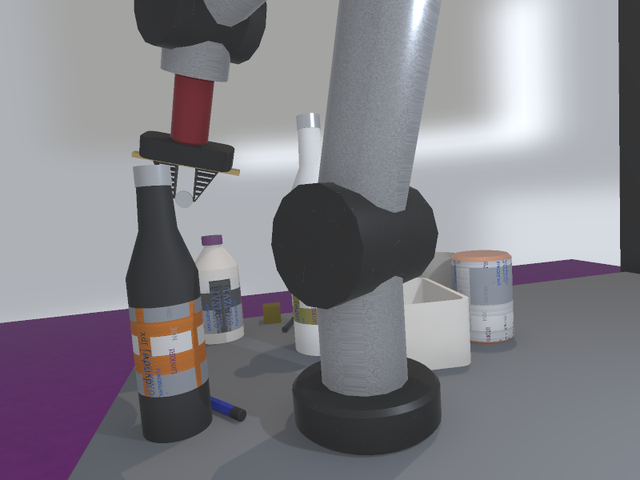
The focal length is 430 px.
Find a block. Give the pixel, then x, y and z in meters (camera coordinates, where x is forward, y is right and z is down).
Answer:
[271,313], at (0.694, -0.078, 0.119)

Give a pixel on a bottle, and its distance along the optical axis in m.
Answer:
[166, 318], 0.349 m

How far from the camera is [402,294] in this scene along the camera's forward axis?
0.356 m

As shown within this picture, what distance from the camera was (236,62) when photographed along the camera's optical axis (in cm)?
51.1

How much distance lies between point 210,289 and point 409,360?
31.2 cm

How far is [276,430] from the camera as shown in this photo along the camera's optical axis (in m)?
0.366

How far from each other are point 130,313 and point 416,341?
11.29 inches

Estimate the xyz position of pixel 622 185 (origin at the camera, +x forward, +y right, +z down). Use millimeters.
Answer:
(890, 629, -114)

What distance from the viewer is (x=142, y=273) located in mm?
347

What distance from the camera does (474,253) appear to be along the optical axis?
561mm

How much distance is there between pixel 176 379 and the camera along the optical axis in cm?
35.5

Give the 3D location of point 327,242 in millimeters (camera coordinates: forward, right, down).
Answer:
(317, 6, 2)

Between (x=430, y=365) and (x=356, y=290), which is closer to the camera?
(x=356, y=290)

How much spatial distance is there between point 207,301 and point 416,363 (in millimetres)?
324

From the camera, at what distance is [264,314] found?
0.692 meters

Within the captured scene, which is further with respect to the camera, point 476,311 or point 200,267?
point 200,267

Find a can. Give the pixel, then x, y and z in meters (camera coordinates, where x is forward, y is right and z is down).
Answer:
(486, 293), at (0.524, 0.203, 0.065)

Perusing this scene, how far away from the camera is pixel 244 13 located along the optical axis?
43.6 centimetres

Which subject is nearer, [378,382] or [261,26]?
[378,382]

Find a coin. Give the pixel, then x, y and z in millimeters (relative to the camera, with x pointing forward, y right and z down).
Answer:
(184, 199), at (555, -176, -52)

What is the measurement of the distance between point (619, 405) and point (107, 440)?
0.441 meters
